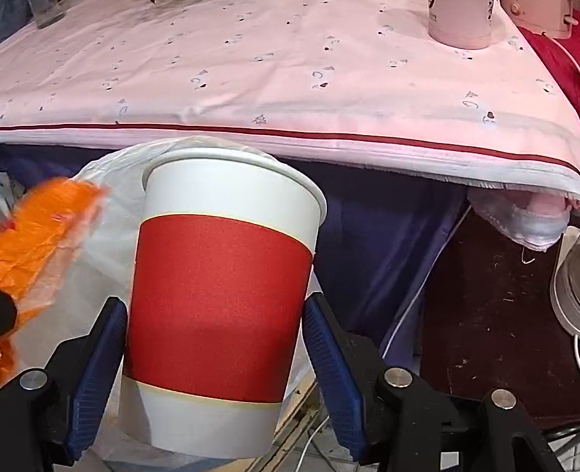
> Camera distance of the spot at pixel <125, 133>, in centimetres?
34.1 cm.
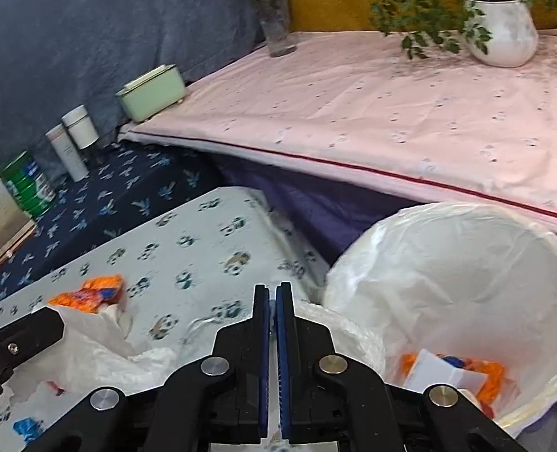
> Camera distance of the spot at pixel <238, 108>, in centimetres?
78.9 cm.
